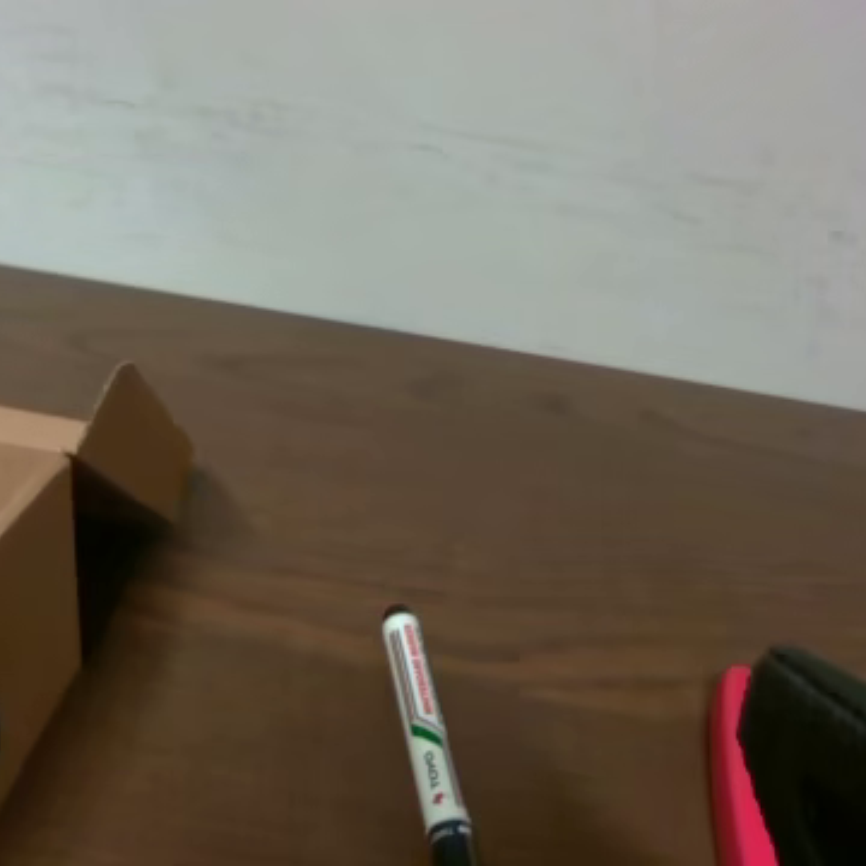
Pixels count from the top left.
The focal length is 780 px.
Query: From the end effector's own viewpoint, up or down to point at the white marker located at [448, 826]? Format: JSON
Result: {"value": "down"}
Query: gripper to the white marker located at [448, 826]: go left or go right? Format: JSON
Result: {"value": "right"}
Query: If we only count the gripper's forward direction, how far is the white marker located at [448, 826] from the fingertips? (in inches) Format: JSON
Result: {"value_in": 4.1}
